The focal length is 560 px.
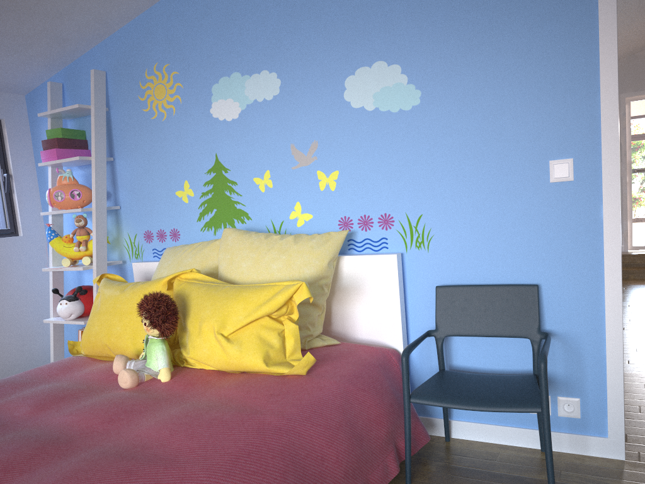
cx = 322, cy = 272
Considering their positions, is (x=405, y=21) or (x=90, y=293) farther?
(x=90, y=293)

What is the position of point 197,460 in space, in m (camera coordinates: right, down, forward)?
(-0.31, 0.47, 1.39)

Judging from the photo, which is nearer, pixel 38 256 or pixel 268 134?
pixel 268 134

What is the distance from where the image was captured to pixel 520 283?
7.13ft

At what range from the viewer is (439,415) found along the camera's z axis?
7.93 feet

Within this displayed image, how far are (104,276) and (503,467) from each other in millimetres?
1935

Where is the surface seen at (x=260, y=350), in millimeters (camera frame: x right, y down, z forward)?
(-217, 272, 1948)

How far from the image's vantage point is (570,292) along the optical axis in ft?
6.86

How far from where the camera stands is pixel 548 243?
2101 millimetres

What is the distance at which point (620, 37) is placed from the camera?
20.6 feet

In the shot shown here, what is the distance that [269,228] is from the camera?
2.69 metres

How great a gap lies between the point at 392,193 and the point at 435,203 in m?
0.19

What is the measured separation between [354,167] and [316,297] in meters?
0.60

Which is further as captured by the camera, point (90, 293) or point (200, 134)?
point (90, 293)

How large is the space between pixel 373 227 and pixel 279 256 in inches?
17.1

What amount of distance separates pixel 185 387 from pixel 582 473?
1447mm

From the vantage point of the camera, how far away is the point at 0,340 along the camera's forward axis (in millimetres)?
3246

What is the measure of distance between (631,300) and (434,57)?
4.85 m

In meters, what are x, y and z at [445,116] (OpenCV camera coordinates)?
(0.49, -0.62, 2.21)

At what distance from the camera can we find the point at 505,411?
1855 mm

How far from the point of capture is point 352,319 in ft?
8.05

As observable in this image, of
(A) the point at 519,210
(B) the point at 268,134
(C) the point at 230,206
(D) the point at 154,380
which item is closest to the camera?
(D) the point at 154,380

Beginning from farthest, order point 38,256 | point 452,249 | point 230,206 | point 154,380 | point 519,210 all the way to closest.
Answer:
1. point 38,256
2. point 230,206
3. point 452,249
4. point 519,210
5. point 154,380
